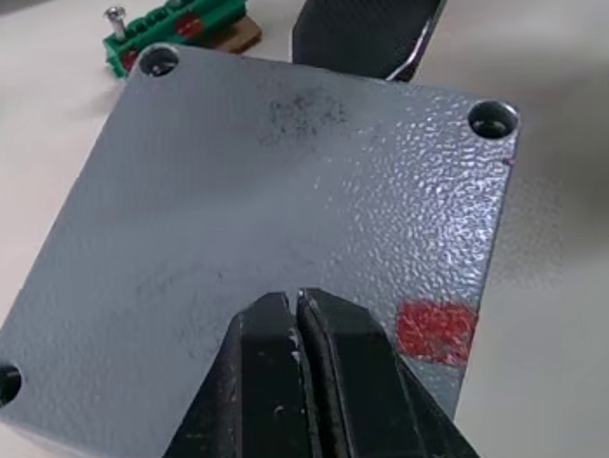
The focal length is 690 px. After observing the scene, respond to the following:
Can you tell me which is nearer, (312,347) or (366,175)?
(312,347)

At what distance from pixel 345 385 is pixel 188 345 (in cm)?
4.2

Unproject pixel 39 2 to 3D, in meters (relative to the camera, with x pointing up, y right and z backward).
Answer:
(0.080, -0.094, -0.237)

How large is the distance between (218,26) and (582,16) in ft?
0.35

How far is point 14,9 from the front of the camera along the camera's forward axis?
0.773 ft

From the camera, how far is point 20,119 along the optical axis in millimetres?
209

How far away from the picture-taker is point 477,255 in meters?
0.11

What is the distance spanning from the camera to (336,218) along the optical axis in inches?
4.55

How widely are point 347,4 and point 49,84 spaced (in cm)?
11.0

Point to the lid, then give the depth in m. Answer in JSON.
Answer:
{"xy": [263, 209], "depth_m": 0.117}

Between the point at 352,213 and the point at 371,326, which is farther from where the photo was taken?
the point at 352,213

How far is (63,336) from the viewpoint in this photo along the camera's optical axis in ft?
0.35

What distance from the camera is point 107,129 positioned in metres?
0.13

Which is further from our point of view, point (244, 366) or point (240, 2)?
point (240, 2)

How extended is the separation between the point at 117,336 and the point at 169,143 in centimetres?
3.9

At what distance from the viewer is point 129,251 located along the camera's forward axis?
0.374ft

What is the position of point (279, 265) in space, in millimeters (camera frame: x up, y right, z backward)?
(-6, -4, -112)

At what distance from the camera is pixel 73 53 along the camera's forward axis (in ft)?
0.73
